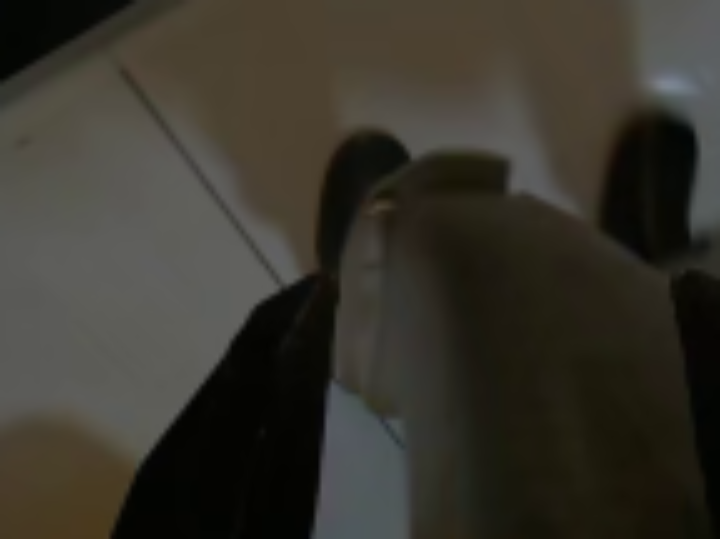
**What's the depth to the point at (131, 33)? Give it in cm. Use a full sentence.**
The depth of the point at (131, 33) is 52.4 cm.

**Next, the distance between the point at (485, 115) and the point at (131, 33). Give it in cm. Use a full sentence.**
The real-world distance between the point at (485, 115) and the point at (131, 33) is approximately 24.1 cm.

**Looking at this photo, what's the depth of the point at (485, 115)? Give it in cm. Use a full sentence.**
The point at (485, 115) lies at roughly 56.6 cm from the camera.

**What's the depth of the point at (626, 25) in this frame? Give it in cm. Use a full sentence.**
Relative to the camera, the point at (626, 25) sits at a depth of 56.4 cm.

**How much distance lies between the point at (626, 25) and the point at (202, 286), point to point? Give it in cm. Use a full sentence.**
From the point at (626, 25) to the point at (202, 286) it is 35.8 cm.

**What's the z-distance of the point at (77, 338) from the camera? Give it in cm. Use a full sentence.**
From the lens, the point at (77, 338) is about 57.8 cm away.

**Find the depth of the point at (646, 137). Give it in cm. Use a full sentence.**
From the lens, the point at (646, 137) is about 58.5 cm away.

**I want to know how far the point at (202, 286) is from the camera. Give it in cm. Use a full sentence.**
From the viewpoint of this photo, the point at (202, 286) is 58.2 cm away.

